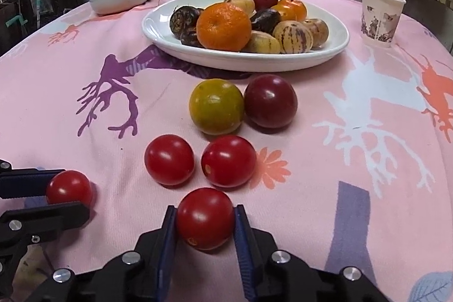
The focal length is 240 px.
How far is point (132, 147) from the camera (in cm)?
16.5
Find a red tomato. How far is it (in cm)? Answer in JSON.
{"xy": [204, 216], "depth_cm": 10.6}
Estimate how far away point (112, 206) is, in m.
0.137
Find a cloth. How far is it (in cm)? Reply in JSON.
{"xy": [389, 176], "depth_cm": 13.1}
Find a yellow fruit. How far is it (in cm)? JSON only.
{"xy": [295, 38], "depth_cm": 20.1}
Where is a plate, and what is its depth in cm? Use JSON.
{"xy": [155, 26], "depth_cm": 26.9}
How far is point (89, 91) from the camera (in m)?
0.217
